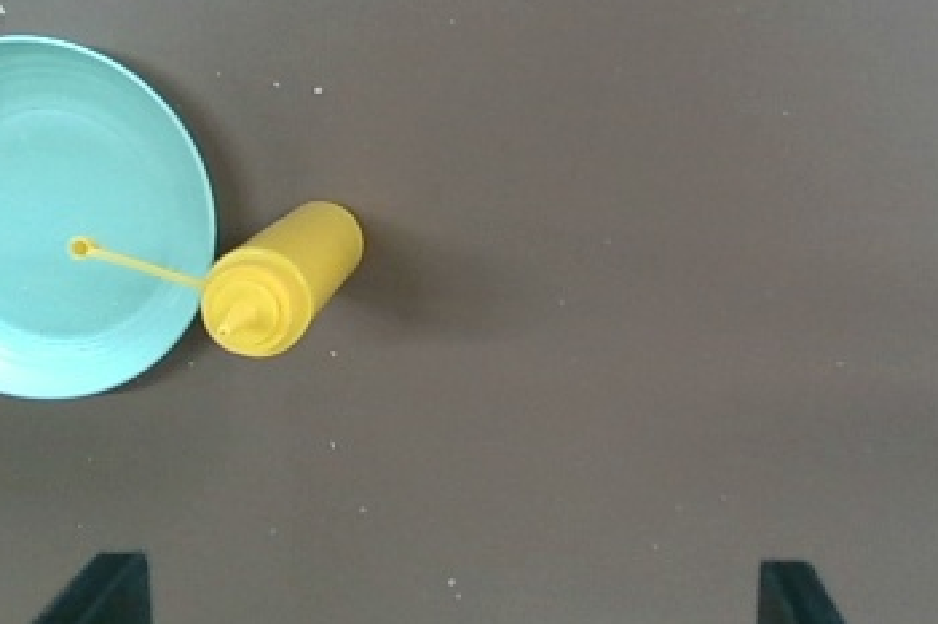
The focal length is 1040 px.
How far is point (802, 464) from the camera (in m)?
0.589
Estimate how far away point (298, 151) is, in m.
0.571
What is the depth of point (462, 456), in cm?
59.5
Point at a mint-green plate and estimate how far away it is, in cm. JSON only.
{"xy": [22, 145], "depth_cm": 56.7}
